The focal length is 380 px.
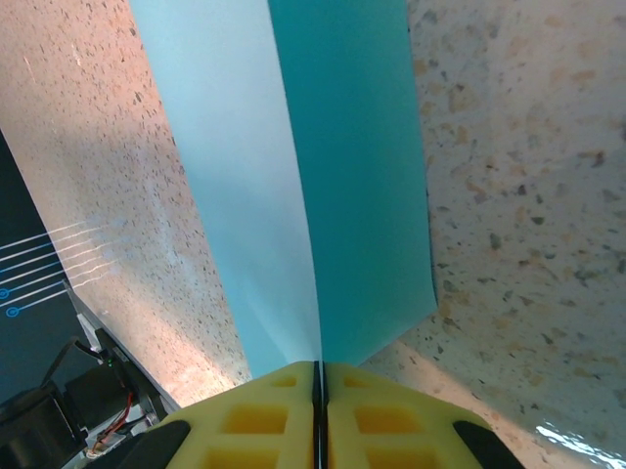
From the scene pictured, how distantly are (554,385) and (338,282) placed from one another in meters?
0.047

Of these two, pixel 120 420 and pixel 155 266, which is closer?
pixel 155 266

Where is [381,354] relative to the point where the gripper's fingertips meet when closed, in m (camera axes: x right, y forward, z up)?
(0.018, 0.016, 0.001)

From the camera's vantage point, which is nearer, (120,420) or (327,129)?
(327,129)

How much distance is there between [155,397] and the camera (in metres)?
0.414

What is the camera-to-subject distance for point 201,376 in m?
0.256

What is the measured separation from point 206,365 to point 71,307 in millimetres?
609

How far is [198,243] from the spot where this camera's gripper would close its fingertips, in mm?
104

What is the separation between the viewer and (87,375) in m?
0.438

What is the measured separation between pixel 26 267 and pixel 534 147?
0.797 meters

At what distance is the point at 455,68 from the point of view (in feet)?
0.215

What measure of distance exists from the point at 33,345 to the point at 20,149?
387 mm

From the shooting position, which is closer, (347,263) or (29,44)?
(347,263)

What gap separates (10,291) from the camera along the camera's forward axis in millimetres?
643

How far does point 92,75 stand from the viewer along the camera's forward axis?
0.193 m

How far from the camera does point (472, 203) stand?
7.3 cm

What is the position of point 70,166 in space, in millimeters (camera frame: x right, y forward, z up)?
(-195, 303, 58)

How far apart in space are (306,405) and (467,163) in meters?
0.053

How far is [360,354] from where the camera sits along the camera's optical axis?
0.087 metres

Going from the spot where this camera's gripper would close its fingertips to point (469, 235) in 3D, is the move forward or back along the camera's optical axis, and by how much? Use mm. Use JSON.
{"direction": "back", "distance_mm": 17}

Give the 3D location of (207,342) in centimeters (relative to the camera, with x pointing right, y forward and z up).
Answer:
(-6.1, 22.0, -6.0)

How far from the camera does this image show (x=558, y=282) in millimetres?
67

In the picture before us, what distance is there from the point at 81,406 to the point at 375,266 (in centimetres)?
46.8

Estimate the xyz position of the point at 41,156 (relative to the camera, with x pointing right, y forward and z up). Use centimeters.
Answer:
(-27.9, 38.8, 8.4)

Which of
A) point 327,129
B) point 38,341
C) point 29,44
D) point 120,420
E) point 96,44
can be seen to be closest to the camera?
point 327,129

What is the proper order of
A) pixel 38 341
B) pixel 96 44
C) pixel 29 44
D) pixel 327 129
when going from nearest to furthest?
pixel 327 129 → pixel 96 44 → pixel 29 44 → pixel 38 341

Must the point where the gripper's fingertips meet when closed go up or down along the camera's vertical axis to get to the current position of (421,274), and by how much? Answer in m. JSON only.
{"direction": "up", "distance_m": 0.027}
